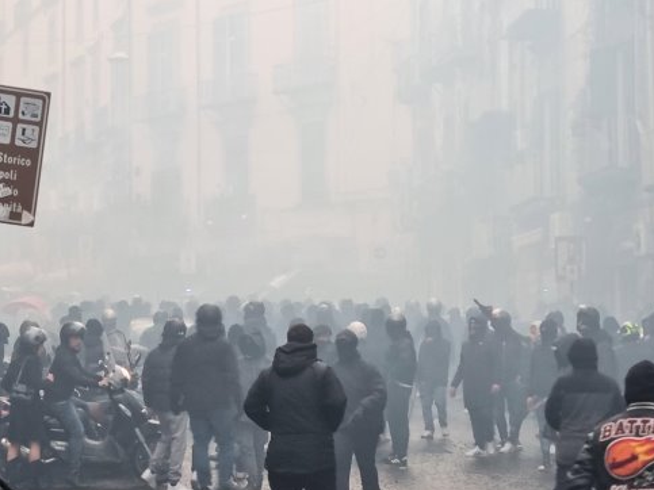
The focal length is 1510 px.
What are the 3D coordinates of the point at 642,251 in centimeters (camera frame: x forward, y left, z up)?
(3112, -647, -12)

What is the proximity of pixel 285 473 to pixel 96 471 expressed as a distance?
537 centimetres

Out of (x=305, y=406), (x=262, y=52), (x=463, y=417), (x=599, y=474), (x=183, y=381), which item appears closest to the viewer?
(x=599, y=474)

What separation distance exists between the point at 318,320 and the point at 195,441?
11.6 meters

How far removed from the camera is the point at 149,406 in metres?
13.2

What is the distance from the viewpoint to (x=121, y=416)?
530 inches

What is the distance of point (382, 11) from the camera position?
5437 centimetres

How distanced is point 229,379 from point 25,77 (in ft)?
200

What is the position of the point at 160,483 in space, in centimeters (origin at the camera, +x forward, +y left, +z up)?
(1325, 147, -211)

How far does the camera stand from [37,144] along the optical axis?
24.4 ft

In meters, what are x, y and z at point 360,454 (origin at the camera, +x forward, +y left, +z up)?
(11.09, -0.25, -1.54)

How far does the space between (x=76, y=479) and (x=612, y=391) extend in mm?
5340

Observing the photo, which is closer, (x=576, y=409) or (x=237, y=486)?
(x=576, y=409)

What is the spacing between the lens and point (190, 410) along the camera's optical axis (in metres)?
12.4

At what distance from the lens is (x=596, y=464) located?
626 cm

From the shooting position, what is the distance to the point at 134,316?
3276 centimetres

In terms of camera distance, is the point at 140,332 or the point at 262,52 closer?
the point at 140,332

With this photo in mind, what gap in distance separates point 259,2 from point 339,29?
152 inches

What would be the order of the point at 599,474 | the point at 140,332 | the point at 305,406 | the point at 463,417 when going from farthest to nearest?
1. the point at 140,332
2. the point at 463,417
3. the point at 305,406
4. the point at 599,474

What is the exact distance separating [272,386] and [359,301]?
134 feet

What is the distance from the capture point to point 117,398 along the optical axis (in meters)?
13.4

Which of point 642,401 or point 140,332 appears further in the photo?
point 140,332

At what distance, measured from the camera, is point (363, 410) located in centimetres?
1087
